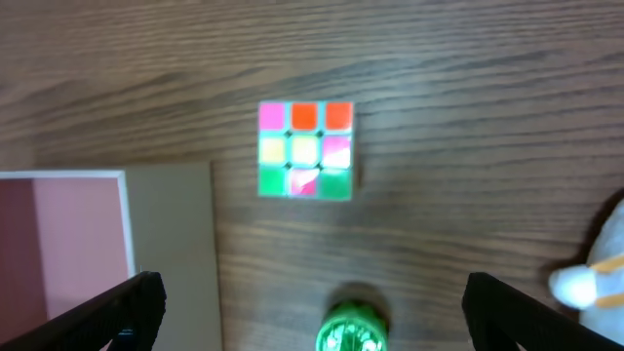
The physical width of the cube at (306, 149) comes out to 5 cm.
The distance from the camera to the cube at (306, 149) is 18 cm.
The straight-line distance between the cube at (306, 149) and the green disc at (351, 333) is 13 cm.
